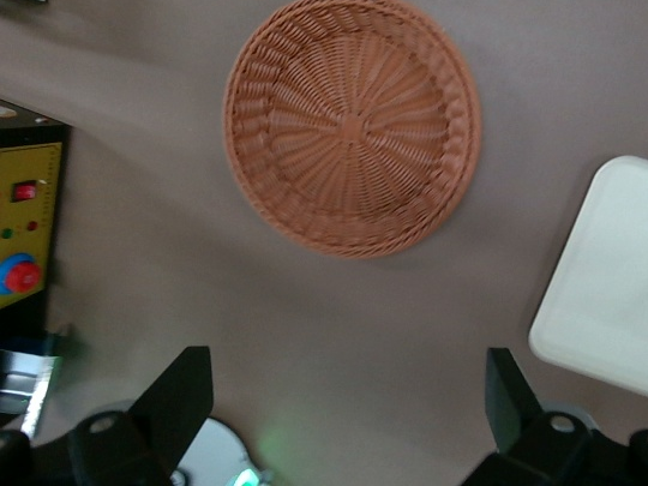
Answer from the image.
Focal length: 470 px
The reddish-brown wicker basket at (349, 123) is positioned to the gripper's left.
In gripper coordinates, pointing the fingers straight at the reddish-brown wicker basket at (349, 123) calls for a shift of 0.030 metres left and 0.082 metres up.
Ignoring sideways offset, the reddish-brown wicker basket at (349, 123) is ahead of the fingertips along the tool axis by 0.407 metres.
